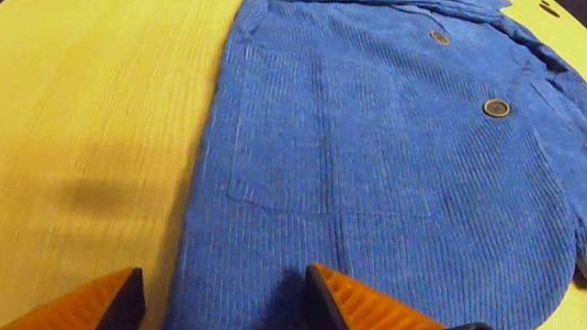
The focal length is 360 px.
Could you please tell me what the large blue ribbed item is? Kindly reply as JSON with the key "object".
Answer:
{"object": "button-up garment"}
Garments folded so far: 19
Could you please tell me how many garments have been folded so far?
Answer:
So far, 19 garments have been folded.
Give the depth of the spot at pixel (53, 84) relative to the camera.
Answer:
23.4 cm
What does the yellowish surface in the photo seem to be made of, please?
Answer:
It seems to be wood.
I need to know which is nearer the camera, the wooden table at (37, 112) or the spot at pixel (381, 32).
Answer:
the wooden table at (37, 112)
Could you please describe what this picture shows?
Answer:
A blue corduroy garment with round buttons is spread out on a yellowish wooden surface, with orange and black gripper fingers visible at the bottom edge.
